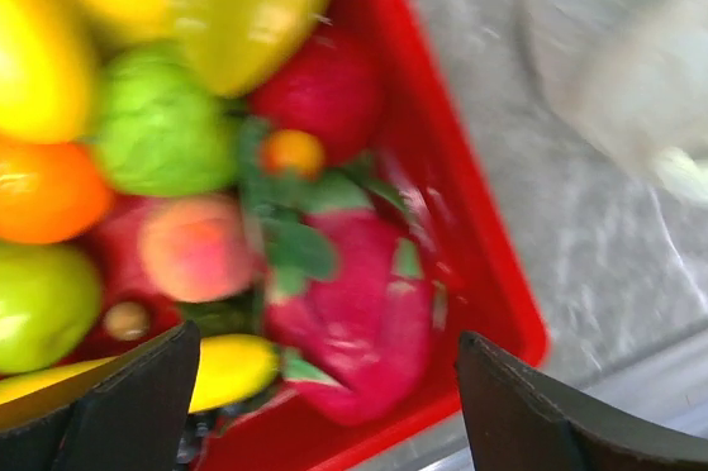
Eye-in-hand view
How far is the yellow fruit at pixel (x=17, y=55) in front of your fingers, counting only the gripper's forward direction? No need to be exact.
7 cm ahead.
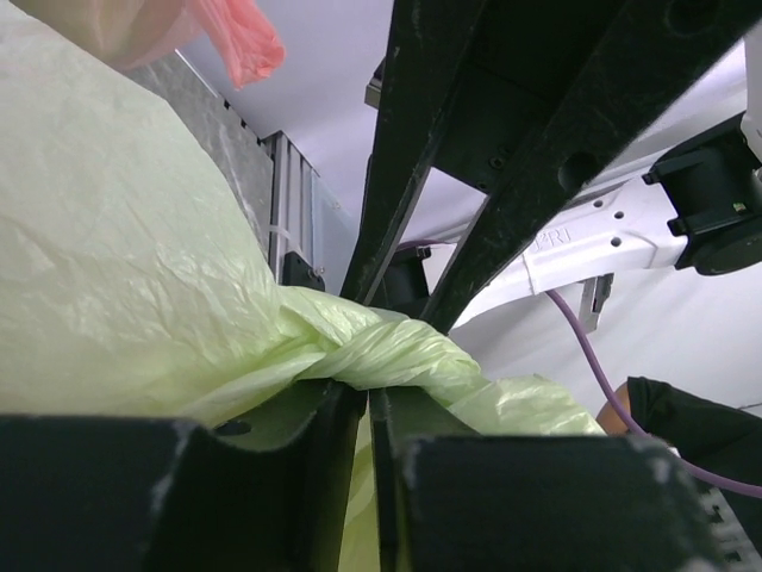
How far is the plastic bag at pixel (x=127, y=35) in front of your fingers, counting only the gripper's forward direction? No need to be exact.
21 cm ahead.
